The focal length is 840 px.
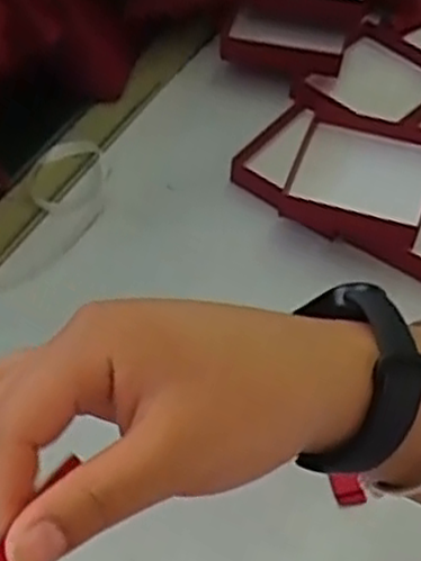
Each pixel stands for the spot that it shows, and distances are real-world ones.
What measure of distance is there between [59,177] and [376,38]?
281 millimetres

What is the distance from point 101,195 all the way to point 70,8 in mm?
128

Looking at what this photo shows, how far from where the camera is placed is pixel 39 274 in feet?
1.889

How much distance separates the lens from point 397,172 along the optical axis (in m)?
0.620

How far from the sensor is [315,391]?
25.0 centimetres

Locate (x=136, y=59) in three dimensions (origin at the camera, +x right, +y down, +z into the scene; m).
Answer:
(-0.060, -0.175, 0.696)

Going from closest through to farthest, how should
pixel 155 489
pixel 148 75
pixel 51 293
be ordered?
pixel 155 489, pixel 51 293, pixel 148 75

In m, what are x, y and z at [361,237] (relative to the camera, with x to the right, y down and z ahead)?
(0.100, -0.027, 0.562)

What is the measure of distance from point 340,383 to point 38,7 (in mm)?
427

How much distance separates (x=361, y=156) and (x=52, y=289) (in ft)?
0.791

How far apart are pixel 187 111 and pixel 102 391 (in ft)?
1.521

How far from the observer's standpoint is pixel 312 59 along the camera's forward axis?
64.7 cm

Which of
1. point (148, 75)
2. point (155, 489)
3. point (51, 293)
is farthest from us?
point (148, 75)

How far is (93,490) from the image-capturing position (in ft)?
0.715

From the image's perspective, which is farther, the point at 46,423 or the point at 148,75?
the point at 148,75

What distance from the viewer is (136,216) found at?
60.4cm

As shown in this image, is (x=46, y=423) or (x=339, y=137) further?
(x=339, y=137)

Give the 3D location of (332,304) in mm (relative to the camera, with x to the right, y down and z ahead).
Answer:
(41, 8, 283)

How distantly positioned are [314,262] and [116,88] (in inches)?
8.77

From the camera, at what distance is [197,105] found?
67.3 cm

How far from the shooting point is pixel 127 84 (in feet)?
2.258

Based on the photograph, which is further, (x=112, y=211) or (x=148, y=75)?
(x=148, y=75)

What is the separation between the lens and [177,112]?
66.5 centimetres
